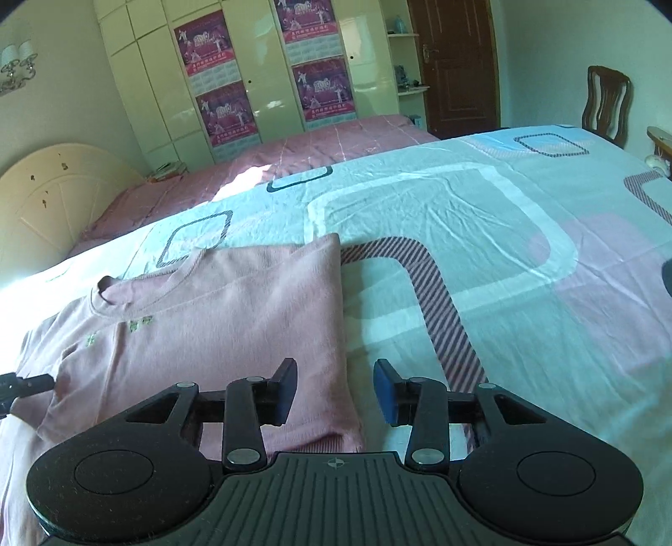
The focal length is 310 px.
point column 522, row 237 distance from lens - 10 in
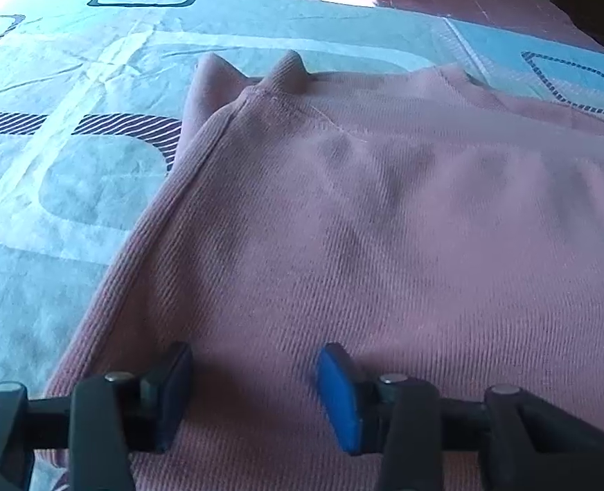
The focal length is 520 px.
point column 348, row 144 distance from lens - 10 in
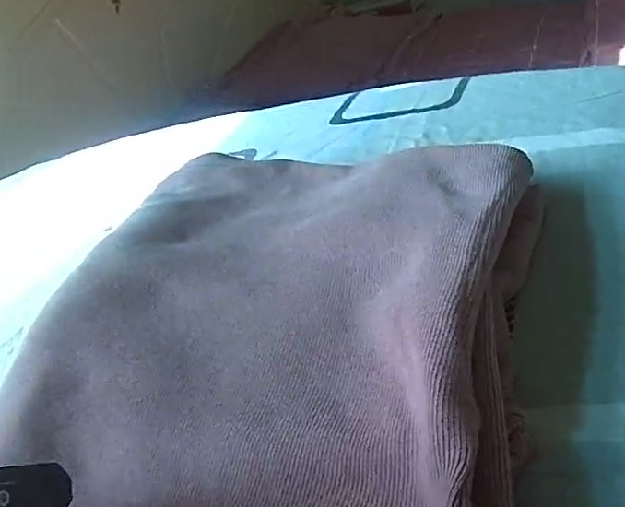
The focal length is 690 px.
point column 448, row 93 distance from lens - 20 in
